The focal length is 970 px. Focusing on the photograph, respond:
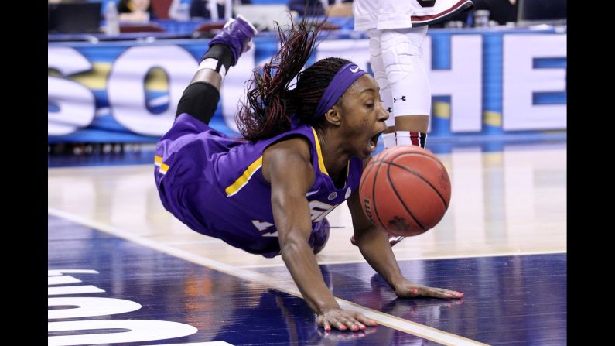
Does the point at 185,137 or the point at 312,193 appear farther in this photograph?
the point at 185,137

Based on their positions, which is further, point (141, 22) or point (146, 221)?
point (141, 22)

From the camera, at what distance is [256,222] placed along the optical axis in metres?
3.79

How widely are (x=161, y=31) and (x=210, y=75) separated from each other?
6.80m

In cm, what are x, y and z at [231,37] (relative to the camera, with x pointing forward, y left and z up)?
(519, 41, 72)

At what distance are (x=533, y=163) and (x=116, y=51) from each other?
463 cm

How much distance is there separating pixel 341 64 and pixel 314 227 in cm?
95

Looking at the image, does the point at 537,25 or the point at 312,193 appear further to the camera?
the point at 537,25

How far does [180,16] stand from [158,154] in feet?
31.8

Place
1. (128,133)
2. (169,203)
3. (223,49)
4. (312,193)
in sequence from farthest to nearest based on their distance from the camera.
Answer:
(128,133) → (223,49) → (169,203) → (312,193)

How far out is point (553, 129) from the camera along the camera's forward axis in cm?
1148

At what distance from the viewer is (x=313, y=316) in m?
3.22

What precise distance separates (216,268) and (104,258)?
0.63 meters

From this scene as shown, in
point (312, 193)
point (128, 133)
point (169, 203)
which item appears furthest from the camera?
point (128, 133)

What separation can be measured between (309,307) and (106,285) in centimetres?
103

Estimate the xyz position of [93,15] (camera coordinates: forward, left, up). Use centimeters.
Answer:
(1143, 252, 185)

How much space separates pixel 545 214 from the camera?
5895mm

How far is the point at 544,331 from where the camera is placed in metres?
2.92

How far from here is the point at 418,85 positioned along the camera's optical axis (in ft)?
15.3

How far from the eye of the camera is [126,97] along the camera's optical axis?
10.5 m

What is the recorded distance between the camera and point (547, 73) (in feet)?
36.7

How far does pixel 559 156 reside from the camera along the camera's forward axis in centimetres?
944

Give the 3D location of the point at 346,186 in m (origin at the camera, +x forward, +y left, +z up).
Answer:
(3.60, -0.14, -0.05)
